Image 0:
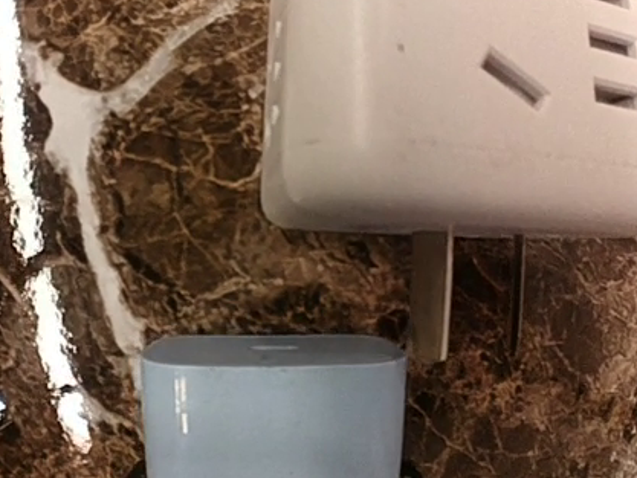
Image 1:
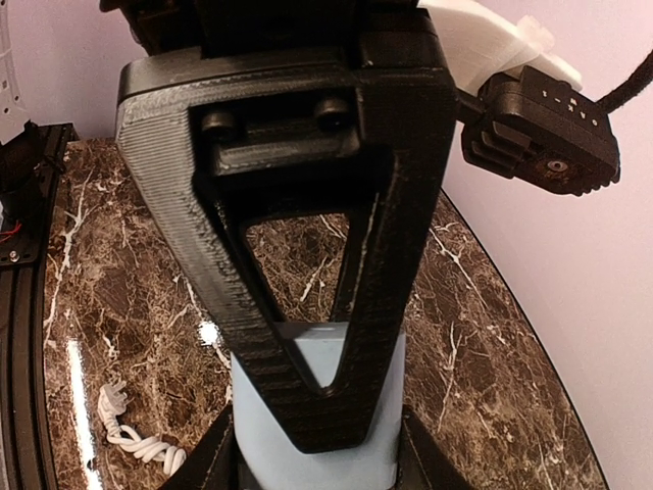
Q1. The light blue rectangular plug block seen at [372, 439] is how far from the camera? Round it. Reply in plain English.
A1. Estimated at 0.07 m.

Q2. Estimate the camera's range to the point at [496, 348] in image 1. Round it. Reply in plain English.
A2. The point at [496, 348] in image 1 sits about 0.48 m away.

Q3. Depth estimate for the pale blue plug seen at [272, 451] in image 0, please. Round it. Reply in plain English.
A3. It's about 0.07 m away.

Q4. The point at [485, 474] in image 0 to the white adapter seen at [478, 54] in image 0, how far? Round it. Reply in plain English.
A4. Just about 0.10 m.

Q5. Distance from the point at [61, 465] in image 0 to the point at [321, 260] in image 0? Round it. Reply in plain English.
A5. Around 0.07 m.

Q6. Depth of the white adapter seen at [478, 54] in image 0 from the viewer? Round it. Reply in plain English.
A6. 0.05 m.

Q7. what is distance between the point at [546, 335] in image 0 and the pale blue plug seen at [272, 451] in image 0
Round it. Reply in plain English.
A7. Around 0.07 m, point to point.

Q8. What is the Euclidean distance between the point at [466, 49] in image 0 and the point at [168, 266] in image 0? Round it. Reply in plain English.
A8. Looks like 0.07 m.

